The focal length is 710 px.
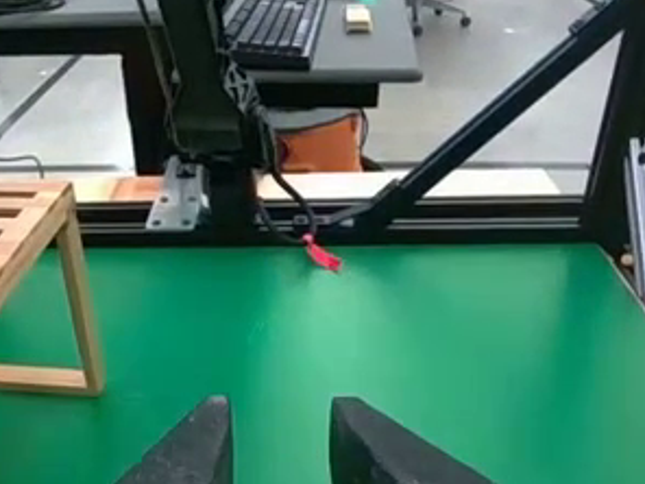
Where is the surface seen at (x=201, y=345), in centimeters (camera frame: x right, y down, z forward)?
(-9.9, 8.4, 56.3)

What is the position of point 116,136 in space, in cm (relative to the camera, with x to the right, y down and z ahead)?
(-93.3, -47.7, 313.6)

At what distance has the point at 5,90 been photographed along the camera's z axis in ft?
12.172

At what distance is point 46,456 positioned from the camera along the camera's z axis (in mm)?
447

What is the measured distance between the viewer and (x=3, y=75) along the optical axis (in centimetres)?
390.6

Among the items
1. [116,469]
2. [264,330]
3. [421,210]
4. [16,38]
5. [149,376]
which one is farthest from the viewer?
[16,38]

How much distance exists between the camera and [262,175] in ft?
2.694

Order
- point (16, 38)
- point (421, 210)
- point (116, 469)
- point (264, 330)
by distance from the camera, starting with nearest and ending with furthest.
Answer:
point (116, 469) < point (264, 330) < point (421, 210) < point (16, 38)

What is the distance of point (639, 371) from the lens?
55.6 centimetres

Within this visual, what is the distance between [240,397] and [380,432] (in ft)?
1.419

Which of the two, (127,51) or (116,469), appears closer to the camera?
(116,469)

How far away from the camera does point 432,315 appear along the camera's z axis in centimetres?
61.3

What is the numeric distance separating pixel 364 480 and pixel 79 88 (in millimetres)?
4001

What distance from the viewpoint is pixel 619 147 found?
2.268ft

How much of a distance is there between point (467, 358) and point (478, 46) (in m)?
3.774

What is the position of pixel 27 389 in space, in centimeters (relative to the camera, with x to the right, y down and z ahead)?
(-22.3, 11.1, 50.1)

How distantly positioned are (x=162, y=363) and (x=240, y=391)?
0.234 feet

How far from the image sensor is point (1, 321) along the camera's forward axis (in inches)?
22.75

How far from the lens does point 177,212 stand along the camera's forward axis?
0.719 meters

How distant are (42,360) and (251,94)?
0.987ft

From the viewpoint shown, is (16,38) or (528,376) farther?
(16,38)

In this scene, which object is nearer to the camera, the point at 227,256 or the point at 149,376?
the point at 149,376

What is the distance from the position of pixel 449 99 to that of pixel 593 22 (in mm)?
2771
